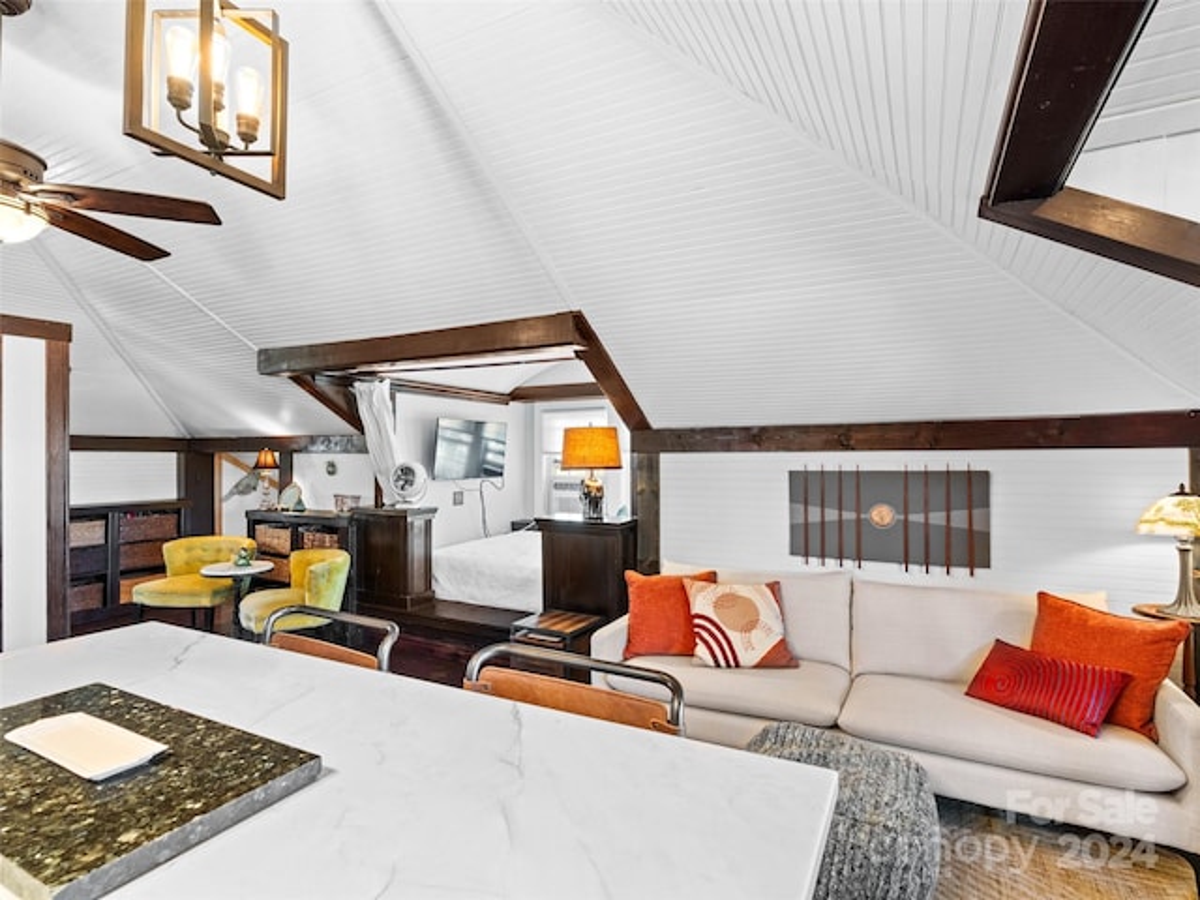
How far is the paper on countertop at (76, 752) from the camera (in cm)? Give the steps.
Edges: (4, 736), (168, 750)
Actual size ≈ 25.3 cm
Size in pixels = √((168 - 4)² + (750 - 736)²) = 165 px
Focal length ≈ 630 px
Depth = focal length · actual size / size in pixels = 630 · 25.3 / 165 = 96.6 cm
